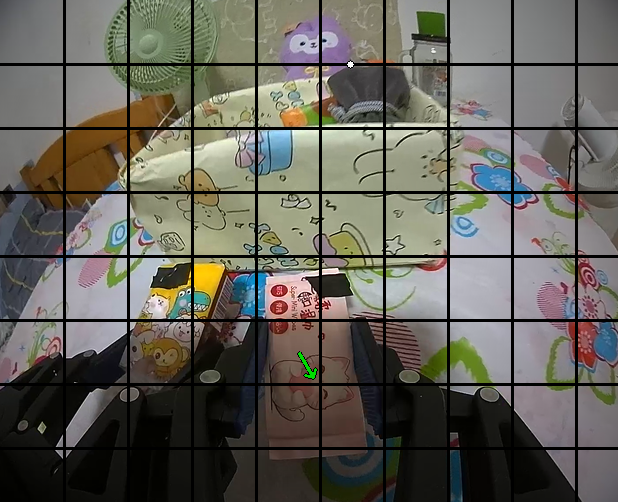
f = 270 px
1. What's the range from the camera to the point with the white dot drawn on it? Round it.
It's roughly 42 cm from the lens.
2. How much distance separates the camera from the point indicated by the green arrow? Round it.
Estimated at 11 cm.
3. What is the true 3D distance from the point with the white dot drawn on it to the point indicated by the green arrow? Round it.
It's about 52 cm.
